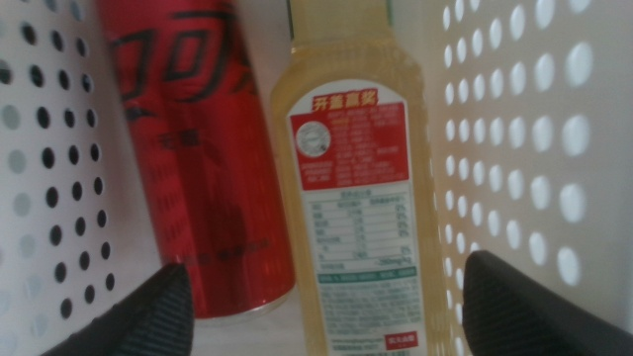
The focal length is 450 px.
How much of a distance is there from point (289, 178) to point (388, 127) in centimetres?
4.1

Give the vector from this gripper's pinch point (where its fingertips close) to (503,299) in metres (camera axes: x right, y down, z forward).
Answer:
(0.037, -0.005, -0.022)

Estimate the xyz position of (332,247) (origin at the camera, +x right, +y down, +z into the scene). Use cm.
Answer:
(0.6, 2.6, 16.7)

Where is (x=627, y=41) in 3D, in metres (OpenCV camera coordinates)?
(0.064, -0.028, 0.092)

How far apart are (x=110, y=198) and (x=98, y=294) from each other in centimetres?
4.6

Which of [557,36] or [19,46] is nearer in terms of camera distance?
[557,36]

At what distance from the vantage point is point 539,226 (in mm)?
130

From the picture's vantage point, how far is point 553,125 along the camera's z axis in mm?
120

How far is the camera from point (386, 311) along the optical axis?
170mm

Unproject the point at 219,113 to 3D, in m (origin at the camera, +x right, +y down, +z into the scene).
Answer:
(-0.038, -0.025, 0.177)

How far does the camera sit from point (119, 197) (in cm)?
23.0

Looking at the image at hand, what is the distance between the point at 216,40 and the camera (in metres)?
0.177

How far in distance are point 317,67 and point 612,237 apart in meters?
0.108

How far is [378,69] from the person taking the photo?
16.2 centimetres

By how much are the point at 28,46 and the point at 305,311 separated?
0.145m

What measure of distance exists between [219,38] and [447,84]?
0.097 meters

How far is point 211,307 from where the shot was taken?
17.6cm

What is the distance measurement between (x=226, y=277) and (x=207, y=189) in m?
0.036

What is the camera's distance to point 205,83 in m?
0.174

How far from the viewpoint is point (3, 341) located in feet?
0.496

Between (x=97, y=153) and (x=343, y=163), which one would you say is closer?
(x=343, y=163)

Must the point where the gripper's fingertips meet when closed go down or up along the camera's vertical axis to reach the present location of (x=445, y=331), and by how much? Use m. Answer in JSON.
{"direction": "down", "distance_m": 0.029}

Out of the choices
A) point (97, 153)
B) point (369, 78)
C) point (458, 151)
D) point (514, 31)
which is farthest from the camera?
point (97, 153)

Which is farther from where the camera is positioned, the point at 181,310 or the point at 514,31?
the point at 514,31

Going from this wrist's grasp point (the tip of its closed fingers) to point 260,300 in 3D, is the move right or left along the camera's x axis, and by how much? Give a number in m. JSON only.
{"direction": "left", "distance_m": 0.026}

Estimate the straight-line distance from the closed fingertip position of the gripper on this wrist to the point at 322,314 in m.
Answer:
0.057

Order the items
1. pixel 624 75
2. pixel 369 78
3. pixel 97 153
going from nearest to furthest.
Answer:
pixel 624 75 → pixel 369 78 → pixel 97 153
